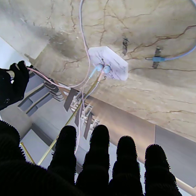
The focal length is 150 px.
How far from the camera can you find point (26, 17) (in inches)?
14.46

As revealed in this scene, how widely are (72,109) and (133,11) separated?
0.616 metres

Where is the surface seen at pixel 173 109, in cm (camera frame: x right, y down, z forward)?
(16.6, 2.5, 33.5)

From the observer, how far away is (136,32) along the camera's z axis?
8.20 inches

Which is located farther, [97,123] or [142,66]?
[97,123]

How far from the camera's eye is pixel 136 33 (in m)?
0.209

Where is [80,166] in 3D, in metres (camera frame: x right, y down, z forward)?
(-0.073, 0.275, 0.588)

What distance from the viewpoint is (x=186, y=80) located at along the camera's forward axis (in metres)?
0.231

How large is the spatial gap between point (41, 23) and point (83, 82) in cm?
26.9

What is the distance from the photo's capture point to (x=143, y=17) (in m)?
0.183

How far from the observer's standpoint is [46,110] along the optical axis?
846 mm

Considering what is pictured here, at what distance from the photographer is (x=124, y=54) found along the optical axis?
26.8 cm

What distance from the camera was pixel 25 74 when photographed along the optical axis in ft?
0.827

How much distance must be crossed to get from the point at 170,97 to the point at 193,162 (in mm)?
275

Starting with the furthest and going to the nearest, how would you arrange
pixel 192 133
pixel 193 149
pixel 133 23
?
pixel 193 149 > pixel 192 133 > pixel 133 23

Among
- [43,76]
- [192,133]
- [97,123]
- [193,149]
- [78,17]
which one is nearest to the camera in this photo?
[78,17]

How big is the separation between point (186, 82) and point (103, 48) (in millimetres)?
149

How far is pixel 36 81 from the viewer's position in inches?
39.29

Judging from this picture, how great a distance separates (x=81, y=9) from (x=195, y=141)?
17.32 inches

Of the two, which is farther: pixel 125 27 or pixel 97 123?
pixel 97 123

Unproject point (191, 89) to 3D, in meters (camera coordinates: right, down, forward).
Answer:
(0.149, -0.013, 0.243)

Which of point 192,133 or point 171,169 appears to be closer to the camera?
point 192,133

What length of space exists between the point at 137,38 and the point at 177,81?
99 mm
